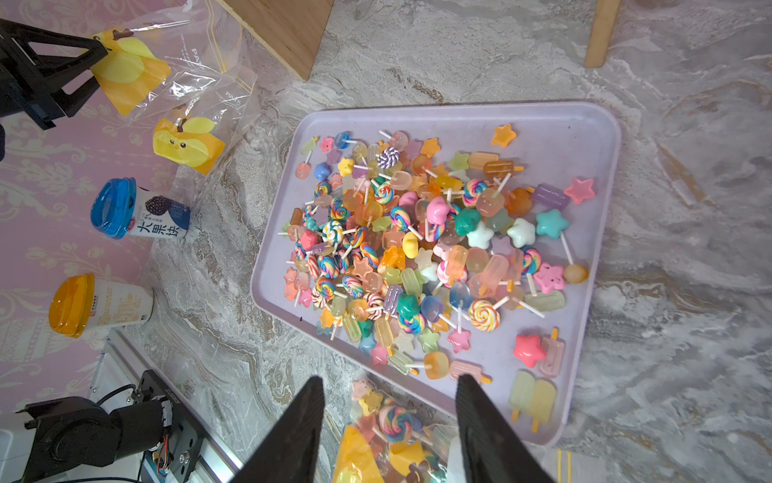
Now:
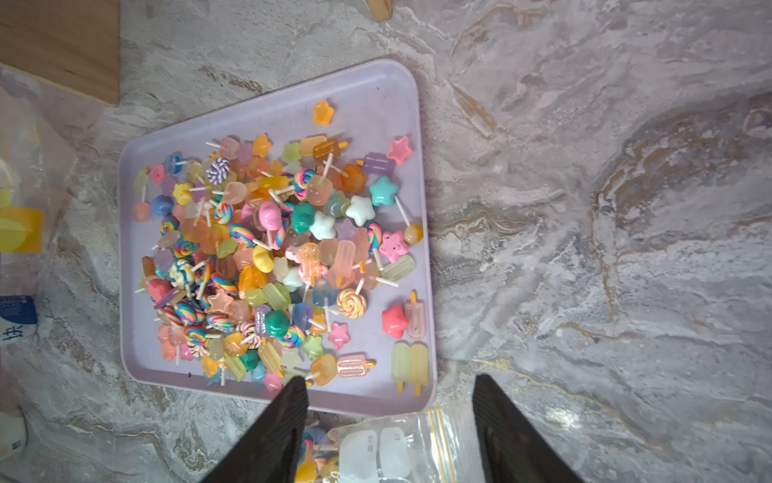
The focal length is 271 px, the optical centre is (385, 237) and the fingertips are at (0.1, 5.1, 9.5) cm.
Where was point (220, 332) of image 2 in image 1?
[348, 294]
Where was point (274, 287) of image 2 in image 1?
[413, 273]
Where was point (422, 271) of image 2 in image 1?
[574, 312]
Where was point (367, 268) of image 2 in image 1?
[514, 288]
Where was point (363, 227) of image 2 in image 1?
[520, 250]
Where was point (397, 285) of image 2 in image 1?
[542, 316]
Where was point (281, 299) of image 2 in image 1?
[417, 286]
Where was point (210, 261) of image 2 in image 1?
[364, 231]
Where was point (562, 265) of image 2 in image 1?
[756, 366]
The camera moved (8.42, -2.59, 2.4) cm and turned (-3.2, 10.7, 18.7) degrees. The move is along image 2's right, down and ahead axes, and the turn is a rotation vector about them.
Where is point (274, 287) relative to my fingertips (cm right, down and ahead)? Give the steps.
Same point in image 1: (413, 273)
Lens distortion: small
Without the rotation = (413, 273) rotated by (3.2, -10.7, -18.7) degrees = (371, 255)
Shift in x = 371 - 274 = 97 px
Pixels from centre = 371 - 385 = -14 px
Depth = (focal length * move right - pixels from centre * move ahead) / shift = (271 * 8.42 - (-14) * 2.4) / 97 = (2281.82 - (-33.6)) / 97 = 2315.42 / 97 = 23.9 cm
Right of the camera: about -9.8 cm
Down from the camera: about 4.1 cm
Offset = (right, down, depth) - fingertips = (-9.8, 4.1, 23.9) - (0.1, 5.1, 9.5) = (-9.9, -1.0, 14.4) cm
Would the fingertips close on that exact spot? no
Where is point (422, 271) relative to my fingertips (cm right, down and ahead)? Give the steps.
Same point in image 1: (574, 312)
Lens distortion: small
Without the rotation = (574, 312) rotated by (3.2, -10.7, -18.7) degrees = (516, 240)
Shift in x = 516 - 422 = 94 px
Pixels from centre = 516 - 385 = 131 px
Depth = (focal length * move right - pixels from centre * move ahead) / shift = (271 * 8.42 - 131 * 2.4) / 94 = (2281.82 - 314.4) / 94 = 1967.42 / 94 = 20.9 cm
Right of the camera = (x - centre x) * depth / focal length = (422 - 385) * 20.9 / 271 = 2.9 cm
Down from the camera = (y - centre y) * depth / focal length = (271 - 237) * 20.9 / 271 = 2.6 cm
Offset = (right, down, depth) - fingertips = (2.9, 2.6, 20.9) - (0.1, 5.1, 9.5) = (2.8, -2.5, 11.4) cm
Would the fingertips close on that exact spot? no
